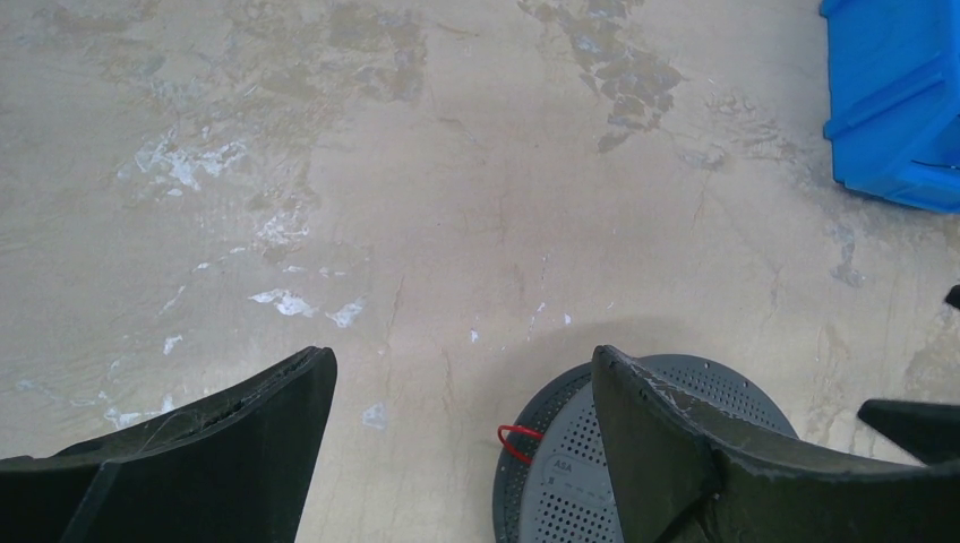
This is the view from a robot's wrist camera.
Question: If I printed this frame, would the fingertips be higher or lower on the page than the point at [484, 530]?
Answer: Higher.

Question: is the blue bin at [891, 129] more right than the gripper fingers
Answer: Yep.

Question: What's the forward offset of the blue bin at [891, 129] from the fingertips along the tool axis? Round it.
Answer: 27 centimeters.

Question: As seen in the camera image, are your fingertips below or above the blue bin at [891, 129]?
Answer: Below.

